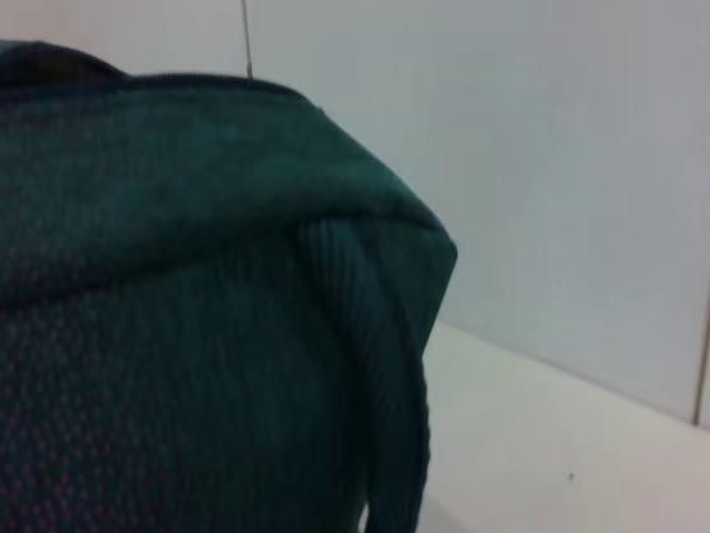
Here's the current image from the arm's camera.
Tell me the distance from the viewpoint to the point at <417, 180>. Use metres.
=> 0.456 metres
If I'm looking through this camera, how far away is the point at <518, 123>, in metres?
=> 0.392 metres
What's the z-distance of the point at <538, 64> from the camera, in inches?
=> 14.7 inches
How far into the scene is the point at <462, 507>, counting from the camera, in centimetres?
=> 34.1 centimetres
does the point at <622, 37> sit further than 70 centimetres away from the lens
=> no
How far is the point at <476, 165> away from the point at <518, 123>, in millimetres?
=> 36 millimetres
